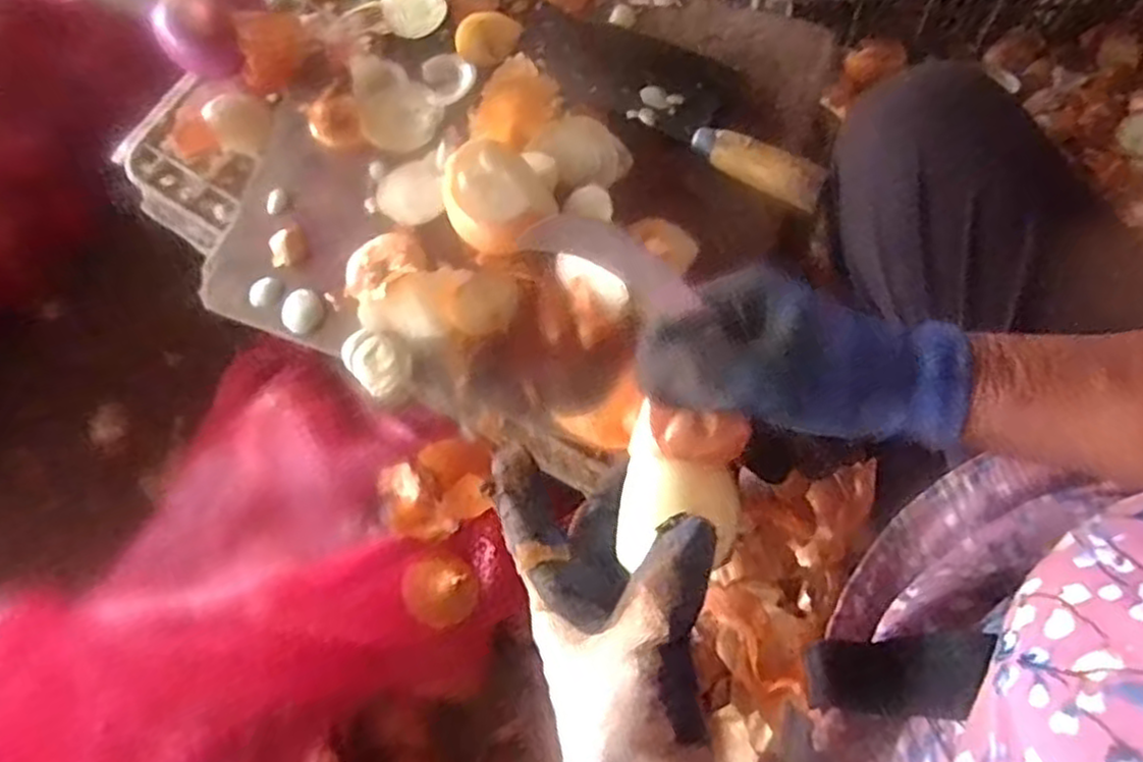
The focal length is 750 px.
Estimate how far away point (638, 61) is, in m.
0.504
